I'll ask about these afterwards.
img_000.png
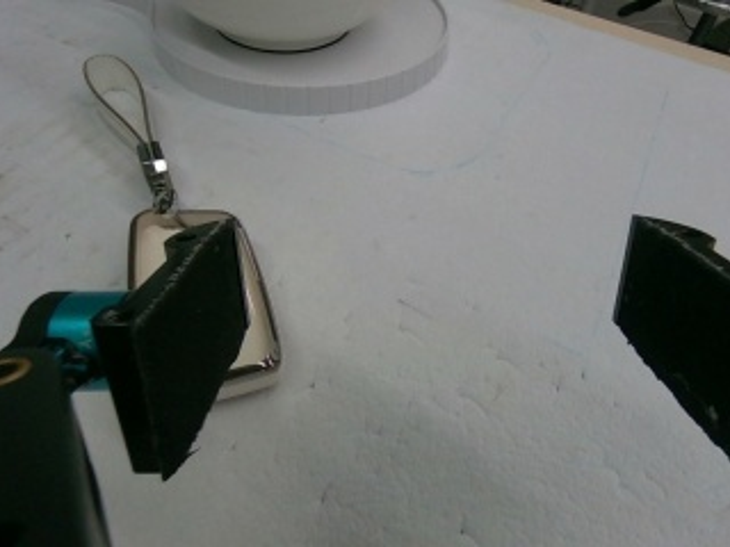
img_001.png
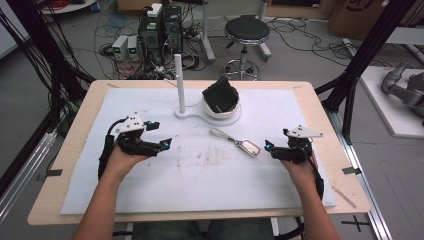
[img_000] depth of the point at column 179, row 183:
20.7 centimetres
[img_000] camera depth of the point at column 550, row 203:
20.7 centimetres
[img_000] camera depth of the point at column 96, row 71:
25.7 centimetres
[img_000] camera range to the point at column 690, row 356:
8.3 centimetres
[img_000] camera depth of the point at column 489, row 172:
22.0 centimetres
